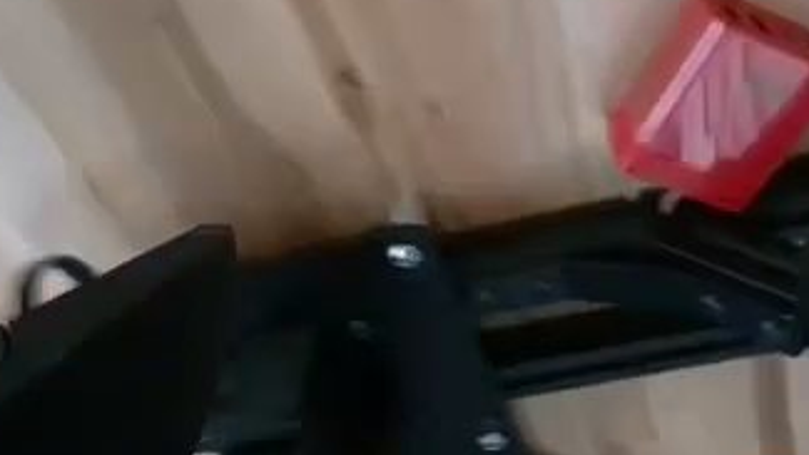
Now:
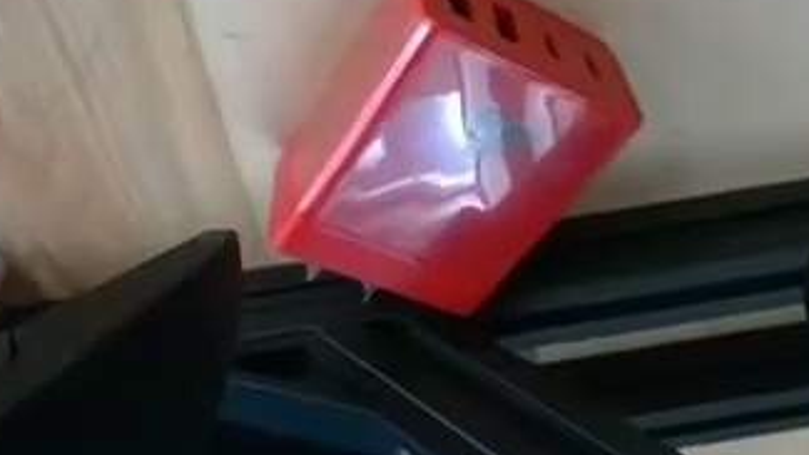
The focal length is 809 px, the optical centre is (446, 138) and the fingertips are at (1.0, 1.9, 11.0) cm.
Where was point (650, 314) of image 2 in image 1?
out of view
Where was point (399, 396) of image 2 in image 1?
[699, 266]
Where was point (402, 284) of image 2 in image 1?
[696, 192]
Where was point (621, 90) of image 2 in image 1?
out of view
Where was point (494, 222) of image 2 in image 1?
[751, 152]
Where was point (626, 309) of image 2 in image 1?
out of view
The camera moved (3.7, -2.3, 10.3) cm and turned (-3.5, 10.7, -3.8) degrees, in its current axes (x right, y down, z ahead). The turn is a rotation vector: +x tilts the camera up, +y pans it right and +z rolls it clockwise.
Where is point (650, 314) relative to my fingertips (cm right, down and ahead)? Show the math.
Same point in image 1: out of view, so can't triangulate
Depth by eye ≈ 17.8 cm
Right of the camera = (x − centre x) × depth ÷ focal length = (650 − 446) × 17.8 ÷ 809 = 4.5 cm
Down from the camera = (y − centre y) × depth ÷ focal length = (314 − 138) × 17.8 ÷ 809 = 3.9 cm
From the fingertips = (right, down, depth) − fingertips = (4.5, 3.9, 17.8) − (1.0, 1.9, 11.0) = (3.5, 2.0, 6.8) cm
Between the fingers? no
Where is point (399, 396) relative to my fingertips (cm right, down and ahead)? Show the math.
Same point in image 1: (699, 266)
Lens distortion: small
With the camera's turn undone = (699, 266) rotated by (3.5, -10.7, 3.8) degrees = (532, 223)
Shift in y = 223 − 396 = -173 px
Pixels from centre = 223 − 138 = 85 px
Depth = (focal length × move down − pixels from centre × move ahead) ÷ shift = (809 × (-2.3) − 85 × 10.3) ÷ (-173) = (-1860.7 − 875.5) ÷ (-173) = -2736.2 ÷ (-173) = 15.8 cm
Right of the camera = (x − centre x) × depth ÷ focal length = (399 − 446) × 15.8 ÷ 809 = -0.9 cm
Down from the camera = (y − centre y) × depth ÷ focal length = (396 − 138) × 15.8 ÷ 809 = 5.0 cm
From the fingertips = (right, down, depth) − fingertips = (-0.9, 5.0, 15.8) − (1.0, 1.9, 11.0) = (-1.9, 3.1, 4.8) cm
Between the fingers? no
